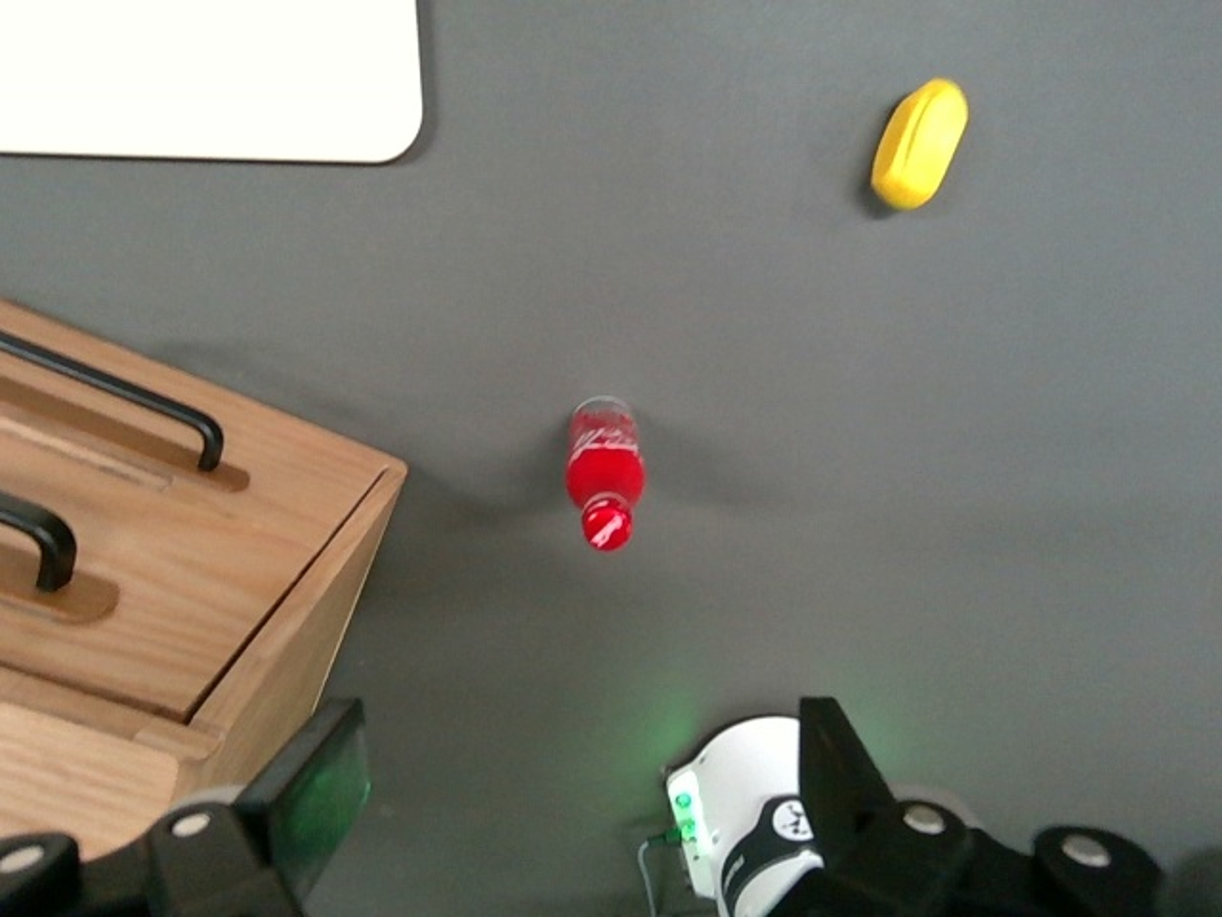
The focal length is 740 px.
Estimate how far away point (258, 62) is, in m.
0.472
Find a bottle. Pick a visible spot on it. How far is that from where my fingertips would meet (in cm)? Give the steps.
Where the fingertips would meet: at (573, 712), depth ≈ 15.5 cm
Bottle: at (604, 476), depth ≈ 45.1 cm
Forward = object depth − fingertip depth = 45.1 − 15.5 = 29.6 cm
Right of the fingertips ≈ 0.0 cm
Down from the fingertips ≈ -4.3 cm
Total distance = √(forward² + right² + down²) = √(29.6² + 0.0² + (-4.3)²) = 29.9 cm
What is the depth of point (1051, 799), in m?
0.741
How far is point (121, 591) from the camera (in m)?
0.321
